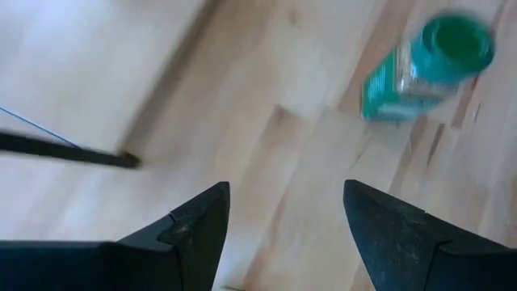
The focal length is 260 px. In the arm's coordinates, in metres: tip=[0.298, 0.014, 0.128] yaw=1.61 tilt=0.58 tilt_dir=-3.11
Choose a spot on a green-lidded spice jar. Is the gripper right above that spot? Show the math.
Green-lidded spice jar: pixel (415, 79)
Going straight down, the gripper lands at: (271, 203)
Offset right in the image ≈ 0.091 m
Offset up in the image ≈ 0.076 m
Image right, in the arm's axes = (cos(yaw), sin(yaw)) = (cos(1.61), sin(1.61)) = (-0.039, 0.999)
Image up, in the arm's axes = (-sin(yaw), cos(yaw)) = (-0.999, -0.039)
Move = offset right × image right + offset up × image up = 0.091 × (-0.039, 0.999) + 0.076 × (-0.999, -0.039) = (-0.079, 0.088) m
New position = tip + move = (0.298, 0.014) + (-0.079, 0.088) = (0.219, 0.102) m
Distance to move = √((-0.079)² + 0.088²) = 0.118 m
Lined up (within 0.02 m)? 0.118 ≥ 0.02, so no
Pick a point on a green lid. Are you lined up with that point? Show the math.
Green lid: pixel (453, 47)
Going straight down, the gripper lands at: (271, 203)
Offset right in the image ≈ 0.105 m
Offset up in the image ≈ 0.088 m
Image right, in the arm's axes = (cos(yaw), sin(yaw)) = (cos(1.61), sin(1.61)) = (-0.039, 0.999)
Image up, in the arm's axes = (-sin(yaw), cos(yaw)) = (-0.999, -0.039)
Move = offset right × image right + offset up × image up = 0.105 × (-0.039, 0.999) + 0.088 × (-0.999, -0.039) = (-0.092, 0.101) m
New position = tip + move = (0.298, 0.014) + (-0.092, 0.101) = (0.206, 0.115) m
Distance to move = √((-0.092)² + 0.101²) = 0.137 m
Lined up (within 0.02 m)? 0.137 ≥ 0.02, so no
